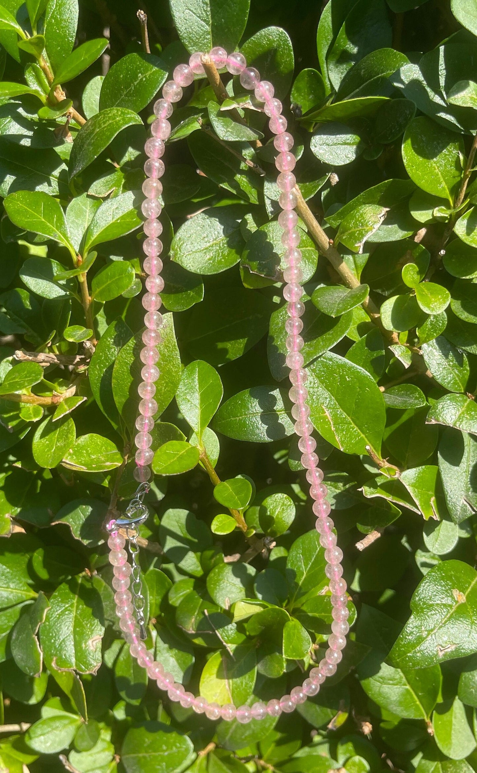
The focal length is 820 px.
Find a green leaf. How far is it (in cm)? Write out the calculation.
Location: (346, 404)
Edge pixels: (322, 357), (378, 453)
Size in pixels = sqrt((378 - 322)**2 + (453 - 357)**2) = 111 px
Real size ~ 3.3 cm
Depth = focal length * real size / size in pixels = 820 * 3.3 / 111 = 24.4 cm
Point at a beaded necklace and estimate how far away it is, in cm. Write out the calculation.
Location: (148, 404)
Edge pixels: (218, 47), (227, 719)
Size in pixels = sqrt((227 - 218)**2 + (719 - 47)**2) = 672 px
Real size ~ 19.6 cm
Depth = focal length * real size / size in pixels = 820 * 19.6 / 672 = 23.9 cm
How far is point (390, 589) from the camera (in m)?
0.28
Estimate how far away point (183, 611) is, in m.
0.26
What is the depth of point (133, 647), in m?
0.26
